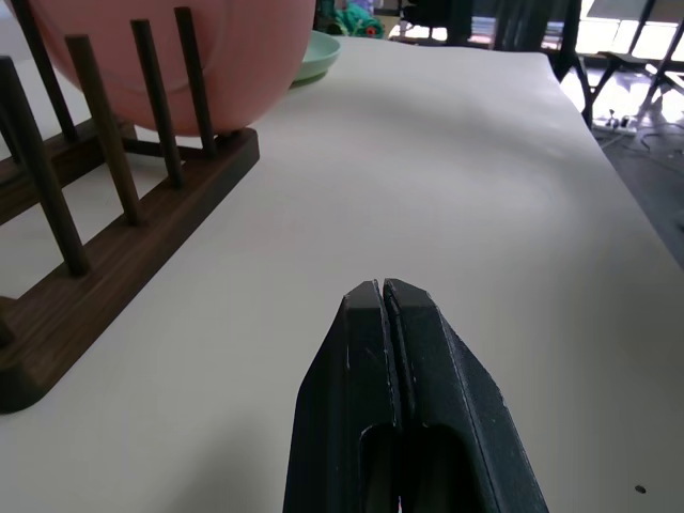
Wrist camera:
**From the camera, how far is point (500, 275), in cm? Roughly is fine. Digits only.**
20

**What's the depth of point (557, 162) in this frame, in cm? Roughly is fine. Digits only.**
31

**At what distance from the camera does point (48, 195) appear, in cm? Roughly is fine. Digits only.**
15

**Which of point (649, 270) and point (57, 154) is at the front, depth-wise?**
point (649, 270)

**Distance of point (367, 232) from camera < 10 cm?**
no

**How far apart are point (367, 232) and point (213, 84) in real space, point to point, in cm? Roughly is fine. Digits only.**
12

